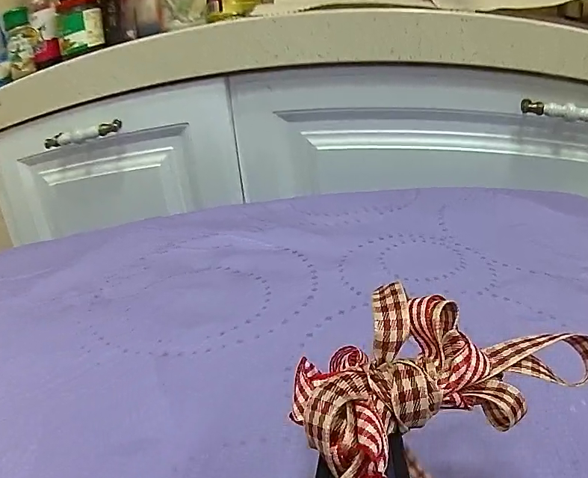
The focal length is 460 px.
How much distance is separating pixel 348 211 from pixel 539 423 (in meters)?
0.250

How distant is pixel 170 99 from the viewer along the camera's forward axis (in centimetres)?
53.0

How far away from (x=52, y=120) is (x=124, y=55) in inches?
5.67

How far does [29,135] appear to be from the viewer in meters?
0.570

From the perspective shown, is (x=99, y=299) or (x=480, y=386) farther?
(x=99, y=299)

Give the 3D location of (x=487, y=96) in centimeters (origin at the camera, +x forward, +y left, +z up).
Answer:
(47.6, -21.1, 17.3)

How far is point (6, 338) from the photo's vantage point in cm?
29.2

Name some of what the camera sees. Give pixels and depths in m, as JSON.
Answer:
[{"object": "purple tablecloth", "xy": [55, 438], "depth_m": 0.202}]

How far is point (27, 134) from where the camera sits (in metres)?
0.569

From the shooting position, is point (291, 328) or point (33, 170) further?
point (33, 170)

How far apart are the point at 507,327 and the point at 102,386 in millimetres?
233

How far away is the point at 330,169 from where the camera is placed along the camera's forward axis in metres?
0.559

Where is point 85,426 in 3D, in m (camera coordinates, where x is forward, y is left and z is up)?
(0.208, 0.113, -0.091)

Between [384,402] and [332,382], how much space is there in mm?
15

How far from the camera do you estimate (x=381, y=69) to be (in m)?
0.485

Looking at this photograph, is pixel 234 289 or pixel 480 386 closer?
pixel 480 386

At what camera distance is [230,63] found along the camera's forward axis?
0.495m

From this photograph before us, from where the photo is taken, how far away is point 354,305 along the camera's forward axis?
0.894ft
